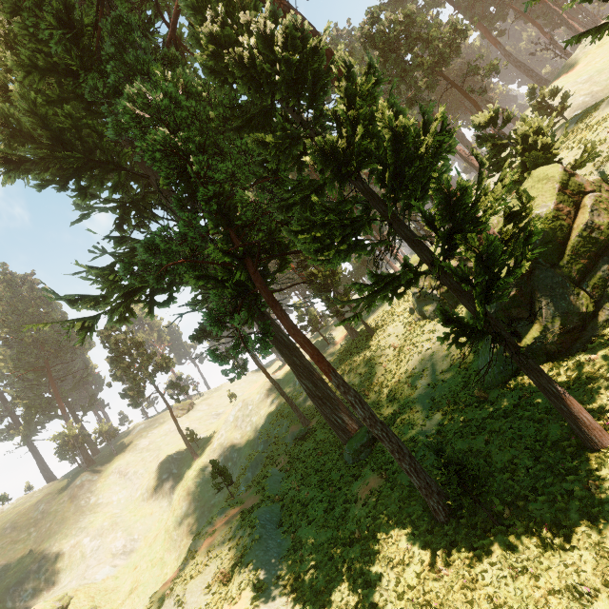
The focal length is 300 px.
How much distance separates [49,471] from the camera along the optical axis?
74.2 meters

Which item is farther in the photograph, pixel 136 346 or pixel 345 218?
pixel 136 346

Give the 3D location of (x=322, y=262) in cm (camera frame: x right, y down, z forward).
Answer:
(70, -169, 1218)

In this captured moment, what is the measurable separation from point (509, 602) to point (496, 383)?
375 inches

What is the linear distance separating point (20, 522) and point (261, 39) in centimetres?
7382

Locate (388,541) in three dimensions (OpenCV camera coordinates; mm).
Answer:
(3645, 10276, 13180)

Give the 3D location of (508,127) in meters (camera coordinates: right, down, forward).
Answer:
(48.47, -42.14, 72.31)

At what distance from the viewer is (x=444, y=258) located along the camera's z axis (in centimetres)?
1051

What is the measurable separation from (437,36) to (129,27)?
28.2 meters

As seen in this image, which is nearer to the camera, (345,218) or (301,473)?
(345,218)

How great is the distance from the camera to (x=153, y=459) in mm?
52594

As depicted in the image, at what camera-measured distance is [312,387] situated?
21875 millimetres

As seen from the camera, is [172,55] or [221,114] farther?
[172,55]

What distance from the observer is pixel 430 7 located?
5050 cm

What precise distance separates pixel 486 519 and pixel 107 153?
3177 cm

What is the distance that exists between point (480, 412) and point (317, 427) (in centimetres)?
1590

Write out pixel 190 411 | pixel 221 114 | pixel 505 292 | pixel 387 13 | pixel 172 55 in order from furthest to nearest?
pixel 190 411 > pixel 387 13 > pixel 172 55 > pixel 221 114 > pixel 505 292

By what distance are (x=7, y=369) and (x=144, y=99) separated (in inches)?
3152

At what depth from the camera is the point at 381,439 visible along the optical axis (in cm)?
1329

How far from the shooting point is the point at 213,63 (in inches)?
484

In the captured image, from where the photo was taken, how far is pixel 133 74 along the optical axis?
1750 cm

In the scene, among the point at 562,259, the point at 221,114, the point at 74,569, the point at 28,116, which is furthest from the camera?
the point at 74,569

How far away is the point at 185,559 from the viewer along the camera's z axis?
22.2 meters
